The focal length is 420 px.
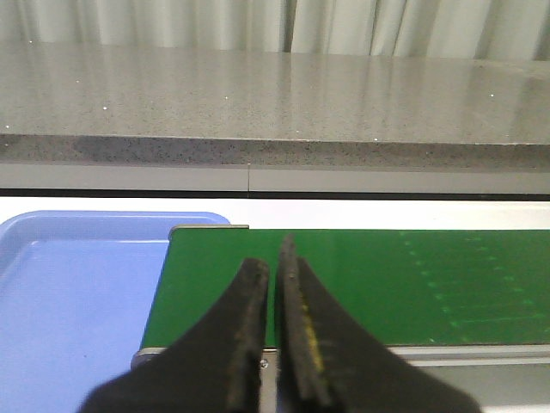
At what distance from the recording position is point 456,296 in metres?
0.352

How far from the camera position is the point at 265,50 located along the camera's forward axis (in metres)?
1.112

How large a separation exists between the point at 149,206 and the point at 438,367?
0.417 meters

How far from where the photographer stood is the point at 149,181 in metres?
0.605

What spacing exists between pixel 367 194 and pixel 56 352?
0.441 metres

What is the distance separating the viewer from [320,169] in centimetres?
60.3

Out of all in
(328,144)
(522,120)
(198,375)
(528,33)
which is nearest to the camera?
(198,375)

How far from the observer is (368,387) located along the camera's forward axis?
0.060 meters

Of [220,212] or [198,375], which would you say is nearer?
[198,375]

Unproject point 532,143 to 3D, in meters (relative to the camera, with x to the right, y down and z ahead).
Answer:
(0.363, -0.062, 0.601)

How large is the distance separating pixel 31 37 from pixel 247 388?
1288 mm

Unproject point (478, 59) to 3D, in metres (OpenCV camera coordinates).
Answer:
(0.539, -0.339, 1.131)

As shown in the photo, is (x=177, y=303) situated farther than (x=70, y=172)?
No

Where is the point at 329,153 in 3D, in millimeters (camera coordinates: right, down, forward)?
(75, -47, 590)

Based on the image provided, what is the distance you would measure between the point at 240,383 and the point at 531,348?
32.9 cm

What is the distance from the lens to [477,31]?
109.6 centimetres

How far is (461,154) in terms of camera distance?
0.599m

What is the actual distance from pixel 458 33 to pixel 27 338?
1.150 m

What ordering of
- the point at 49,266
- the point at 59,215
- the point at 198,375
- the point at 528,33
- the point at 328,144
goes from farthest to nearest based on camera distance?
the point at 528,33, the point at 328,144, the point at 59,215, the point at 49,266, the point at 198,375

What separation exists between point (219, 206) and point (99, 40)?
762 mm

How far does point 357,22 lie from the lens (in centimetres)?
107.4

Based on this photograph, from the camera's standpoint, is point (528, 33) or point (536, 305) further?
point (528, 33)

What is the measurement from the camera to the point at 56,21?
1.082 m
